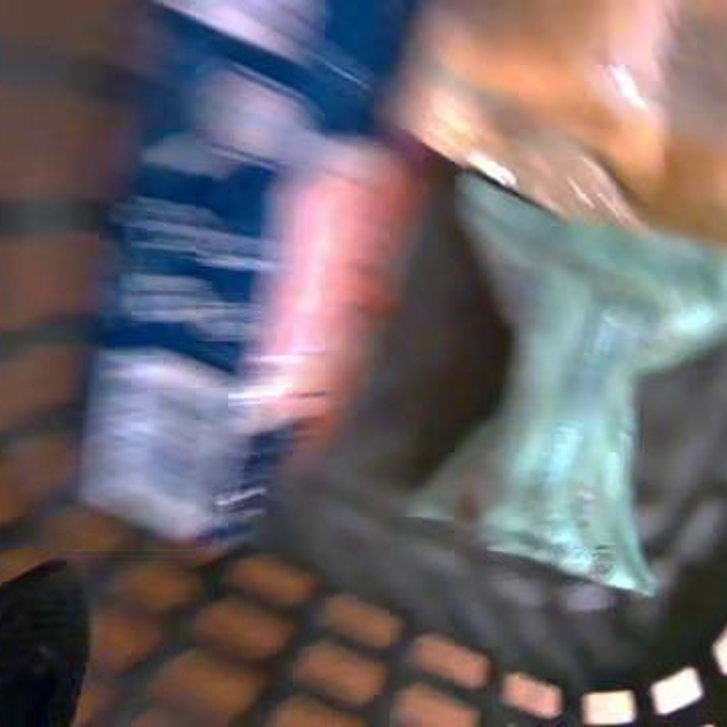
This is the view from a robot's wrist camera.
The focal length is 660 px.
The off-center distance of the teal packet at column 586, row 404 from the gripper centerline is 3.6 centimetres to the right.
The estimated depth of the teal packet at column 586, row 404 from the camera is 18.0 centimetres.
